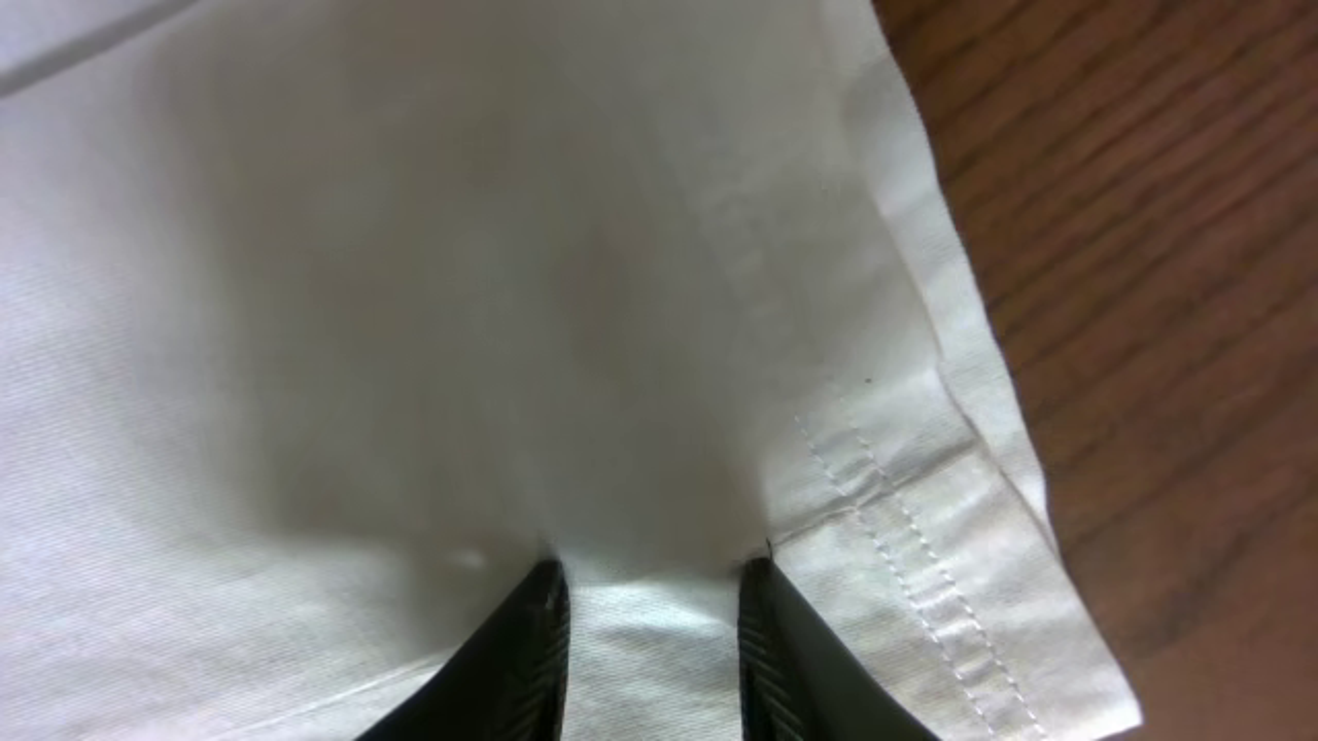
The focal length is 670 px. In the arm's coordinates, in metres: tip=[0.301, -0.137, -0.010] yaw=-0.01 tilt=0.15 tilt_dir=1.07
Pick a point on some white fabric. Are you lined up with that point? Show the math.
White fabric: pixel (487, 287)
Spot straight below the gripper: (650, 602)
Offset right in the picture ≈ -0.020 m
Offset up in the picture ≈ 0.046 m
Picture right, in the arm's axes = (cos(yaw), sin(yaw)) = (cos(-0.01), sin(-0.01)) = (1.000, -0.010)
Picture up, in the arm's axes = (-sin(yaw), cos(yaw)) = (0.010, 1.000)
Move = offset right × picture right + offset up × picture up = -0.020 × (1.000, -0.010) + 0.046 × (0.010, 1.000) = (-0.020, 0.046) m
New position = tip + move = (0.301, -0.137) + (-0.020, 0.046) = (0.281, -0.091) m
Length of the move = √((-0.020)² + 0.046²) = 0.050 m
Lined up (within 0.02 m)? 0.050 ≥ 0.02, so no
